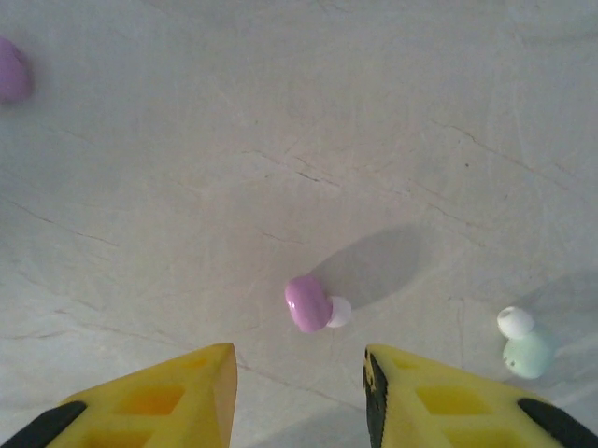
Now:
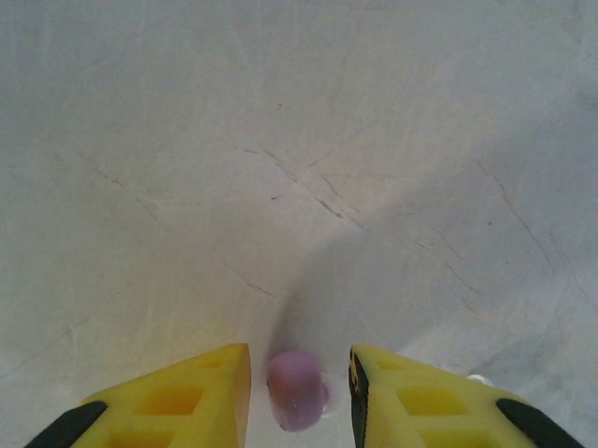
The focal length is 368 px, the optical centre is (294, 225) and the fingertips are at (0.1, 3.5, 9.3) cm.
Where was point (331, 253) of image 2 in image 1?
[318, 207]
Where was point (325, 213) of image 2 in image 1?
[306, 180]
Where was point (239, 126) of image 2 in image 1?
[235, 140]
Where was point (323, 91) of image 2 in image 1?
[281, 106]
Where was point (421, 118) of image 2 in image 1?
[362, 102]
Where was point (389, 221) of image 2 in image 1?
[360, 178]
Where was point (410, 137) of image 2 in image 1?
[357, 117]
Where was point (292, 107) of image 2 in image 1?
[264, 121]
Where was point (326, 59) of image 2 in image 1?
[278, 88]
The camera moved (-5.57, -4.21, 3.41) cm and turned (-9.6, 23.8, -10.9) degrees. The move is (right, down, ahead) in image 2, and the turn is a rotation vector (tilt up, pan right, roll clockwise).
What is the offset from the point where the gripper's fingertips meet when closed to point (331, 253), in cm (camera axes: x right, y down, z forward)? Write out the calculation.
Same point in image 1: (318, 207)
Lens distortion: small
Without the rotation = (318, 207) rotated by (9.6, -23.8, 10.9) degrees = (169, 130)
Disparity in x = 169 - 331 = -162 px
Pixels from centre = 169 - 294 = -125 px
Depth = (focal length * move right - pixels from centre * move ahead) / disparity = (368 * (-5.57) - (-125) * 3.41) / (-162) = (-2049.76 - (-426.25)) / (-162) = -1623.51 / (-162) = 10.0 cm
Right of the camera = (x - centre x) * depth / focal length = (331 - 294) * 10.0 / 368 = 1.0 cm
Down from the camera = (y - centre y) * depth / focal length = (253 - 225) * 10.0 / 368 = 0.8 cm
Offset = (right, down, depth) - fingertips = (1.0, 0.8, 10.0) - (0.1, 3.5, 9.3) = (0.9, -2.7, 0.7) cm
If I closed now, would that point be between the fingertips? no
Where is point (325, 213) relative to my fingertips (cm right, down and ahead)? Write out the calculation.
Same point in image 1: (306, 180)
Lens distortion: small
Without the rotation = (306, 180) rotated by (9.6, -23.8, 10.9) degrees = (160, 97)
Disparity in x = 160 - 325 = -165 px
Pixels from centre = 160 - 294 = -134 px
Depth = (focal length * move right - pixels from centre * move ahead) / disparity = (368 * (-5.57) - (-134) * 3.41) / (-165) = (-2049.76 - (-456.94)) / (-165) = -1592.82 / (-165) = 9.7 cm
Right of the camera = (x - centre x) * depth / focal length = (325 - 294) * 9.7 / 368 = 0.8 cm
Down from the camera = (y - centre y) * depth / focal length = (213 - 225) * 9.7 / 368 = -0.3 cm
Offset = (right, down, depth) - fingertips = (0.8, -0.3, 9.7) - (0.1, 3.5, 9.3) = (0.7, -3.8, 0.4) cm
If I closed now, would that point be between the fingertips? no
